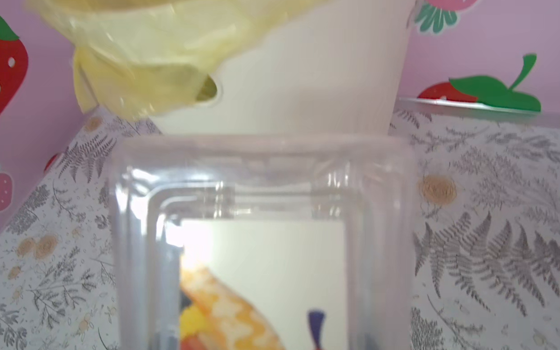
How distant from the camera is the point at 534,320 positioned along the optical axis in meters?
0.29

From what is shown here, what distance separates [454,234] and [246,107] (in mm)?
292

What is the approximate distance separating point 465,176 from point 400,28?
0.26 m

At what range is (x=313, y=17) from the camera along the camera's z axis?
0.454 feet

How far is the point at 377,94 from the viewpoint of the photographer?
21.8cm

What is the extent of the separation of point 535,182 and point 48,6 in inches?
18.47

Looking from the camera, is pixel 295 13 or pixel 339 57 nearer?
pixel 295 13

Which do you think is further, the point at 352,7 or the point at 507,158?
the point at 507,158

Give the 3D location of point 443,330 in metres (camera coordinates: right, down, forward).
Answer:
(0.159, 0.142, 0.304)

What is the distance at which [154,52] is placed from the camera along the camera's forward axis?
0.450 ft

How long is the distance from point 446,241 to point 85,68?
14.59 inches

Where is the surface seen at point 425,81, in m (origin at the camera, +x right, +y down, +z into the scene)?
(0.209, -0.126, 0.449)

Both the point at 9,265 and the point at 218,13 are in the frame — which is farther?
the point at 9,265

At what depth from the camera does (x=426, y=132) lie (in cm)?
42.3

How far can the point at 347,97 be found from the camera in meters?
0.20

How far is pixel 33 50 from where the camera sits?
542 mm

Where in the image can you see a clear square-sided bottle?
(259, 288)

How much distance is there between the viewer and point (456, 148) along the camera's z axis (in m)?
0.40
